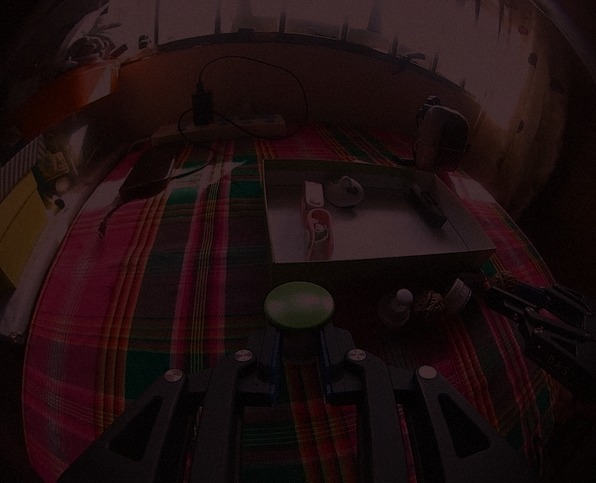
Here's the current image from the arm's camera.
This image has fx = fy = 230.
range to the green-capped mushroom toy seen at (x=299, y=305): 10.5 cm
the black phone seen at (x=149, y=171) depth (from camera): 25.1 cm
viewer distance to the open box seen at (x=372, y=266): 15.7 cm
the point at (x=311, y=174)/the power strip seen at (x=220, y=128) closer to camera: The point at (x=311, y=174)
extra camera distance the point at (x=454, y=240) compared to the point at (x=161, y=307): 8.6 cm
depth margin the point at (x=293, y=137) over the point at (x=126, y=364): 27.7 cm
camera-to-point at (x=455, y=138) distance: 29.4 cm
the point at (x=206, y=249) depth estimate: 18.7 cm
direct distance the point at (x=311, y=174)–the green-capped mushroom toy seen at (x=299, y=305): 18.8 cm
